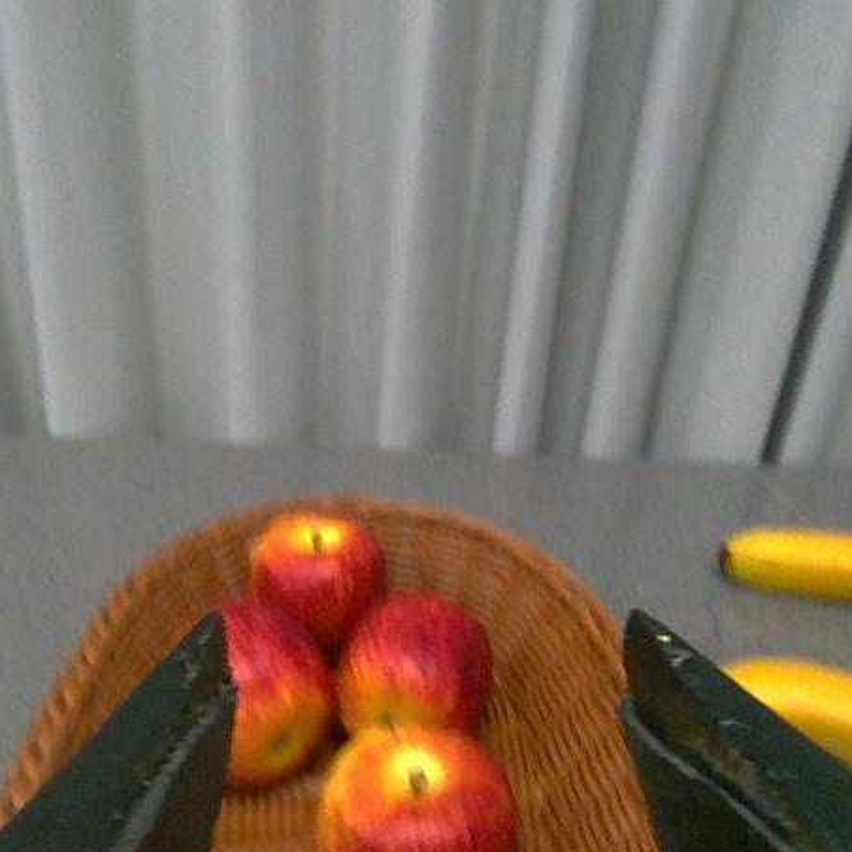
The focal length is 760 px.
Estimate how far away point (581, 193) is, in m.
0.586
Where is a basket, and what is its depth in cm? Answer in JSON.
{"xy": [589, 849], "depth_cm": 28.2}
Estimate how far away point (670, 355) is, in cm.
65.0
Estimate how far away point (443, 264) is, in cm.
60.6
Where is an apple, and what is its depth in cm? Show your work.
Pixel: (415, 824)
Endpoints: (317, 815), (515, 815)
Apparent size = 515 - 317 = 198 px
Physical size ~ 6.5 cm
Distance = focal length * physical size / apparent size = 760 * 6.5 / 198 = 24.9 cm
